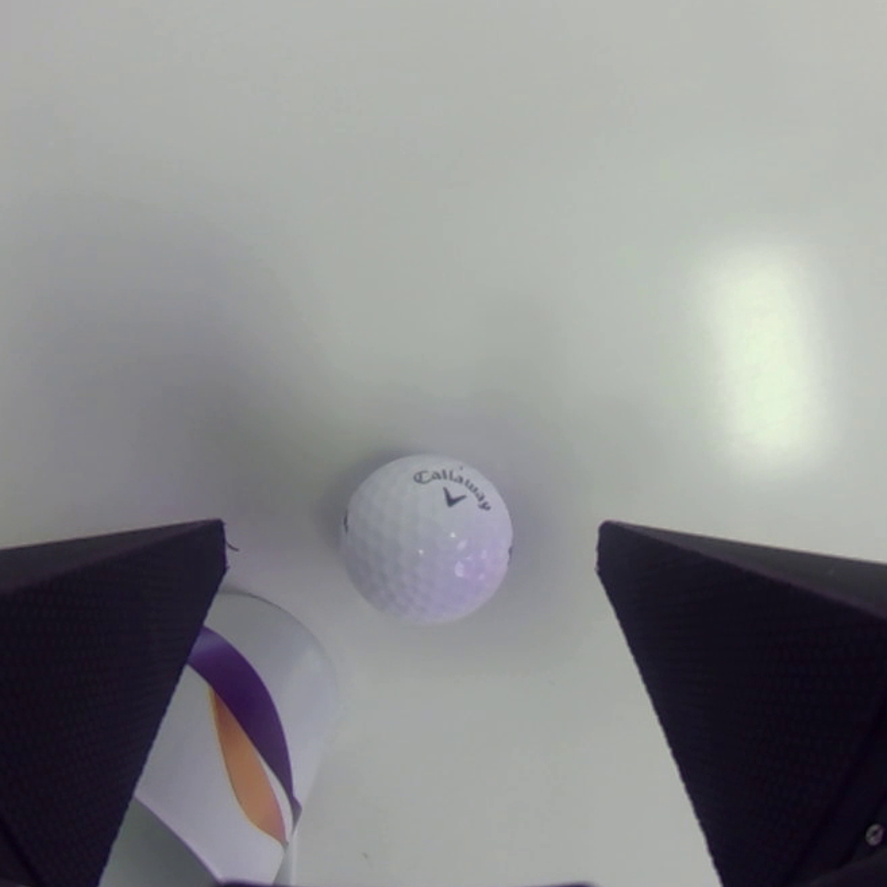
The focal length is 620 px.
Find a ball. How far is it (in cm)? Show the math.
Position in the image: (428, 539)
Endpoints: (342, 522), (510, 556)
Apparent size = sqrt((510 - 342)^2 + (556 - 522)^2) = 171 px
Physical size ≈ 4.1 cm
Distance from the camera = focal length * physical size / apparent size = 620 * 4.1 / 171 = 14.9 cm
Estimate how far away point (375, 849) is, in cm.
18.5
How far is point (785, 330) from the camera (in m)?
0.154
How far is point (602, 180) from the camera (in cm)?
16.1
